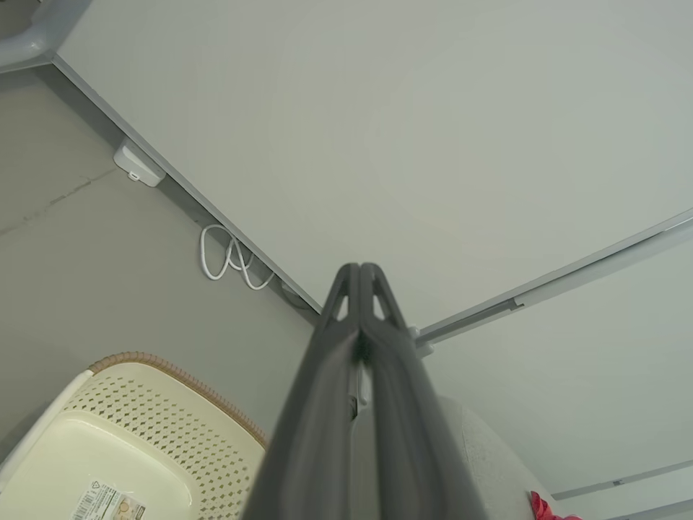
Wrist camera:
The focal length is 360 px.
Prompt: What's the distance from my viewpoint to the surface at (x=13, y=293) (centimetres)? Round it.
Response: It's 48 cm away.

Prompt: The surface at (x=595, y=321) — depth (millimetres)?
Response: It's about 864 mm away.

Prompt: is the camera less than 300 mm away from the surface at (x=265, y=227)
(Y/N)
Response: N.

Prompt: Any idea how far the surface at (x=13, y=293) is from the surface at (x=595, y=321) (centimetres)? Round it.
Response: 116 cm

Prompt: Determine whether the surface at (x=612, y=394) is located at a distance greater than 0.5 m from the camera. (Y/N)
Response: Y.

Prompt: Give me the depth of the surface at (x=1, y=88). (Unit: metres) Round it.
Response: Roughly 0.58 m.

